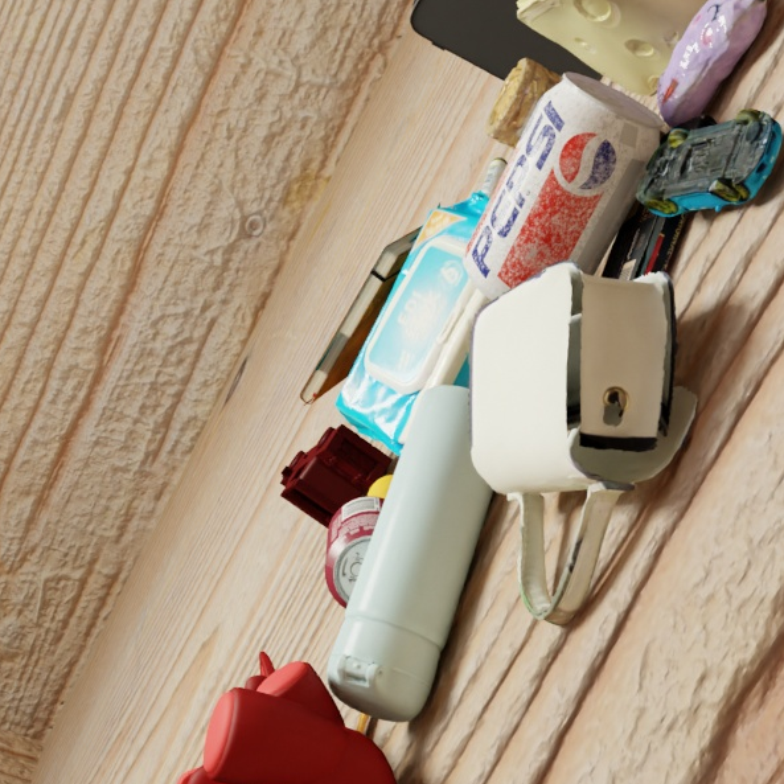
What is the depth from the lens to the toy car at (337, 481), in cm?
111.8
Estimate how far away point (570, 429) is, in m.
0.591
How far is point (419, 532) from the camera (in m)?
0.735
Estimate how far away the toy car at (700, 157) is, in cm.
64.3
